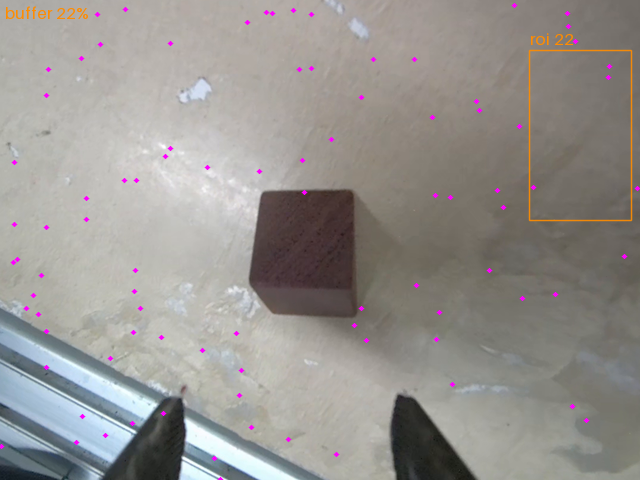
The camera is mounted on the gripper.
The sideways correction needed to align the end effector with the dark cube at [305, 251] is 0.6 centimetres right.
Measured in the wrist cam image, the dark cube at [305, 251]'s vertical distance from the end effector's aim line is 2.3 centimetres up.
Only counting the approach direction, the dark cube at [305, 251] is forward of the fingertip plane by 3.5 centimetres.
